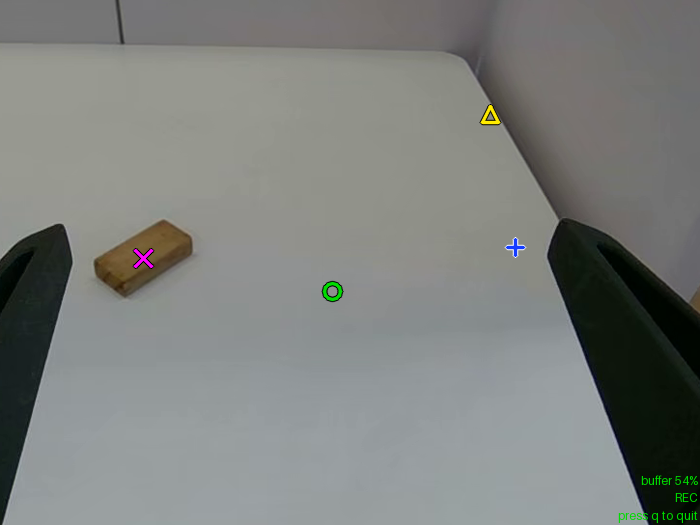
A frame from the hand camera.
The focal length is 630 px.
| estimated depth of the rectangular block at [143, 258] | 37.8 centimetres |
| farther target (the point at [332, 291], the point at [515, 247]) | the point at [515, 247] |
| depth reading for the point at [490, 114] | 61.9 centimetres |
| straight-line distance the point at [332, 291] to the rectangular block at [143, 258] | 12.1 centimetres |
